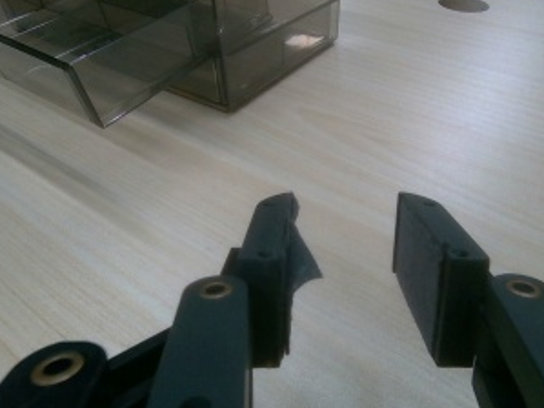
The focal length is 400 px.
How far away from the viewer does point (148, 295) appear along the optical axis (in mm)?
159

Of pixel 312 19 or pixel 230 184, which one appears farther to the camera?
pixel 312 19

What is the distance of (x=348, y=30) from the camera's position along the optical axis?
12.72 inches

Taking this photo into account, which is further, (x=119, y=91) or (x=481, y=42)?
(x=481, y=42)

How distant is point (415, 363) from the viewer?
13.0 cm

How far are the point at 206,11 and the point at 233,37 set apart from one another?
0.02m

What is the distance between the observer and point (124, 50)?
7.00 inches

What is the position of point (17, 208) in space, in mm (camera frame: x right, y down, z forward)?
(-121, 2, 200)

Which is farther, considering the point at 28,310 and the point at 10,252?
the point at 10,252

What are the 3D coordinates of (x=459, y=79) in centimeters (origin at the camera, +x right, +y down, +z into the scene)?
(12.8, -8.5, 25.7)

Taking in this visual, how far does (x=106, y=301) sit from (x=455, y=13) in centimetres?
35.5

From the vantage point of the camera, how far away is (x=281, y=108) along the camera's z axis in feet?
0.81

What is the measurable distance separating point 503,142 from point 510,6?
0.22 metres

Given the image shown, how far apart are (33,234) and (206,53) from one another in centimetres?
12.2

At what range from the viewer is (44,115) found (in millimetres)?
258

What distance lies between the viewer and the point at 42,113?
0.26 m

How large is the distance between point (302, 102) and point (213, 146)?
0.215ft

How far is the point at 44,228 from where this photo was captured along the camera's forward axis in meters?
0.19

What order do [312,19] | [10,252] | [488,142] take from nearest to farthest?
[10,252] → [488,142] → [312,19]

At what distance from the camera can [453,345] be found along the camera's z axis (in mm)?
72

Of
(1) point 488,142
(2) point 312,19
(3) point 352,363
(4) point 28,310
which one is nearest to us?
(3) point 352,363

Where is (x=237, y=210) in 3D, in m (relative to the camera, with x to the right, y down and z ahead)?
(-0.016, 0.003, 0.187)

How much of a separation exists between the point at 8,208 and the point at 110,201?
48 millimetres
